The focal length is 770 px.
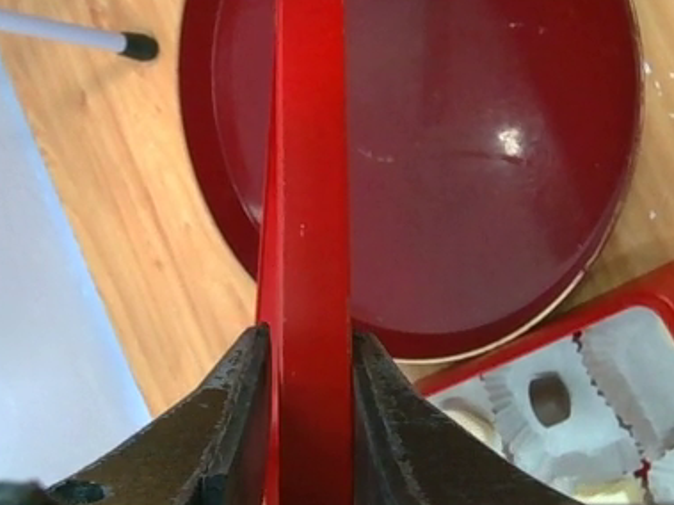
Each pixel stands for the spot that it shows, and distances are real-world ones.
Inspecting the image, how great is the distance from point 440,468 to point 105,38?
0.502 metres

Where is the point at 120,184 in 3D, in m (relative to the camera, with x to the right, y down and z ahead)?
(-0.177, -0.056, 0.620)

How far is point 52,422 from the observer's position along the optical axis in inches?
24.77

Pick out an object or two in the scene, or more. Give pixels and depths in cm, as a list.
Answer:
- chocolate (548,397): 41.1 cm

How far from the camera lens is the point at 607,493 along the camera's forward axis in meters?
0.400

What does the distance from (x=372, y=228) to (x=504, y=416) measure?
13.4cm

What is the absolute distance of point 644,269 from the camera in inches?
14.96

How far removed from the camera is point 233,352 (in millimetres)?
125

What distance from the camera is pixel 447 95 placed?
1.370ft

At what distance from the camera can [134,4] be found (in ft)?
1.831

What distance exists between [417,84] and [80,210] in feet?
1.184

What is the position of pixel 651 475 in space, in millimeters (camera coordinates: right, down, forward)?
(157, 111, 386)

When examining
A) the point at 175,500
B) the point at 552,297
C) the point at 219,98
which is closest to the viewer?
the point at 175,500

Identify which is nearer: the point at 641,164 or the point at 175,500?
the point at 175,500

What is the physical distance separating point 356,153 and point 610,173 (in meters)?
0.152

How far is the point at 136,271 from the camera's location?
63.5 centimetres

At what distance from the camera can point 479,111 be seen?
40.8 centimetres

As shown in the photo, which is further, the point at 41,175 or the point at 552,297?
the point at 41,175
